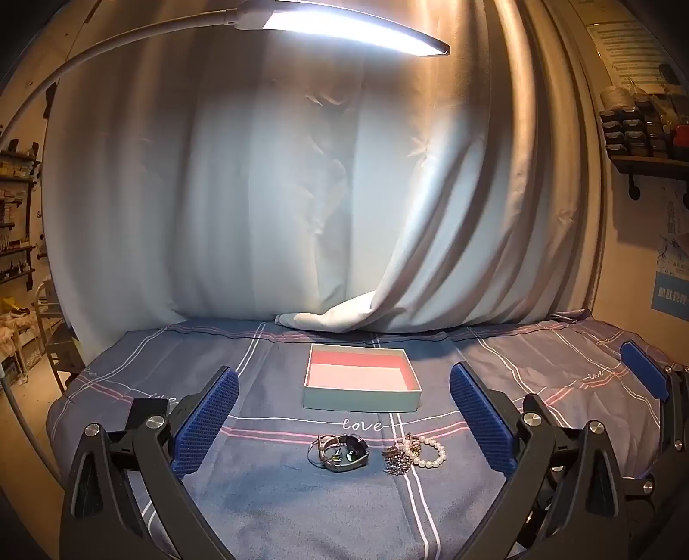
Query: Find the depth of the spot at pixel 449,459. (in inches) Just the number.
Result: 11.9
Query: Tell me: the spot at pixel 514,211 or the spot at pixel 380,84, which is nearer the camera?
Result: spot at pixel 380,84
Query: Where along the depth axis is the spot at pixel 267,247, counting from the camera (inches)? Just the number.
Result: 23.4
